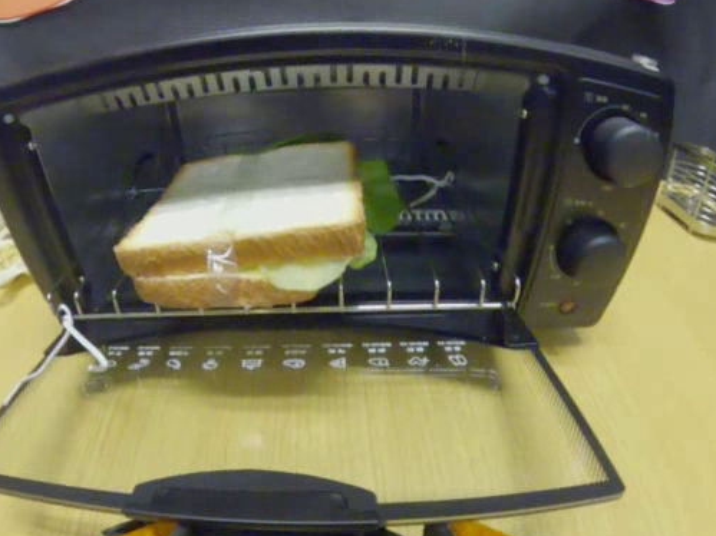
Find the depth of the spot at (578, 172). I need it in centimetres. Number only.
20.0
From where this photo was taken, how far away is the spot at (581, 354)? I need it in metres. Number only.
0.250
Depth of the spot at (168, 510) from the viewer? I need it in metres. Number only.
0.116
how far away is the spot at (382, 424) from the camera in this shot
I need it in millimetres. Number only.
201
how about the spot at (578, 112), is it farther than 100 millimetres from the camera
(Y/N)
Y
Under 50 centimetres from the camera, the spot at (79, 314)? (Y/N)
Y
